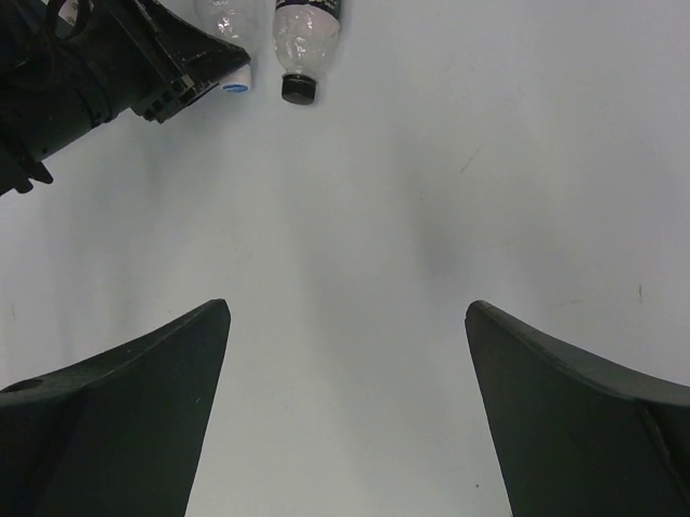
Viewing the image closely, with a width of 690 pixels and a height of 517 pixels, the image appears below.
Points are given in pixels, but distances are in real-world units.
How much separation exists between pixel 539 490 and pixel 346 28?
399 mm

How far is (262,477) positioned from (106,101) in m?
0.352

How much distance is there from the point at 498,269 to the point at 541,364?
0.251 metres

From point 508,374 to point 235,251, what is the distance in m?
0.352

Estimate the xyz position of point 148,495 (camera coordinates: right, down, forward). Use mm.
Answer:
(-44, 51, 91)

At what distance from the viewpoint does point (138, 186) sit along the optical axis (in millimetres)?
477

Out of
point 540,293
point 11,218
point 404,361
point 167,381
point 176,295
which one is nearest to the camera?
point 167,381

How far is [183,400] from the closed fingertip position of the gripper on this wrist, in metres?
0.061

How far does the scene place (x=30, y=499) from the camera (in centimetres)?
6.2

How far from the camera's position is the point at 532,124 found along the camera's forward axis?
1.064 ft

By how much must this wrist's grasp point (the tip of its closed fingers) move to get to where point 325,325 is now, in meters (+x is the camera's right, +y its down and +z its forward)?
(-0.021, 0.041, 0.234)

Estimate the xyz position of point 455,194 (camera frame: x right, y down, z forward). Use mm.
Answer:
(86, -55, 345)

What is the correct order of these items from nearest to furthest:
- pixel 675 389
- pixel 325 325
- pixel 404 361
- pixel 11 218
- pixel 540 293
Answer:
1. pixel 675 389
2. pixel 540 293
3. pixel 404 361
4. pixel 325 325
5. pixel 11 218

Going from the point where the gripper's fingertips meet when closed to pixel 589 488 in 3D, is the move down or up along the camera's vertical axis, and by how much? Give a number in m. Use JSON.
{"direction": "down", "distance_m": 0.024}

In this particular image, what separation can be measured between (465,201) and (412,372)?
147 mm

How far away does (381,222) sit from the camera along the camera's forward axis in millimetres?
368

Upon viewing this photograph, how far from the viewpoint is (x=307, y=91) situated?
1.213 feet

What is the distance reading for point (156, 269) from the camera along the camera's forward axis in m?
0.462

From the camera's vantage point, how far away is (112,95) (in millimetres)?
304

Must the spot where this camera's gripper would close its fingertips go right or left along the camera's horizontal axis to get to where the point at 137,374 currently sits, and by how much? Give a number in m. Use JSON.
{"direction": "left", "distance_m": 0.043}

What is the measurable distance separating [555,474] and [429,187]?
0.946ft

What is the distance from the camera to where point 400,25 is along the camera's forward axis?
36.7cm

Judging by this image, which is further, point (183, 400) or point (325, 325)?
point (325, 325)

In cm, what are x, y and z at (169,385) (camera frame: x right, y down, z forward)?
(-4.4, 3.0, 10.2)

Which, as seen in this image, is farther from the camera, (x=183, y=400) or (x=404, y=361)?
(x=404, y=361)

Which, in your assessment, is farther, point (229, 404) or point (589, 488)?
point (229, 404)

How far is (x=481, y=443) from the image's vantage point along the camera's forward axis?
330 mm
